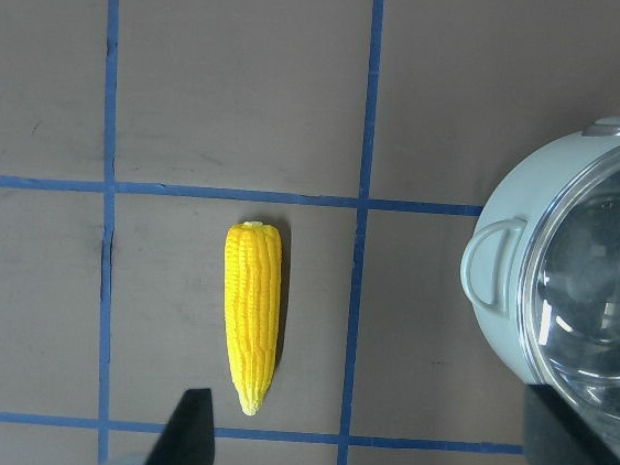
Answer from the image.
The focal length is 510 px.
### Do you know how wide the corn seen at column 253, row 247 is? In cm, please.
4.7

### Figure out the length of the corn seen at column 253, row 247. In cm, please.
18.1

### From where this photo was taken, how far away is the lid seen at column 597, row 284? In cm, please.
44.3

### Say the depth of the corn seen at column 253, row 247. In cm, please.
44.2

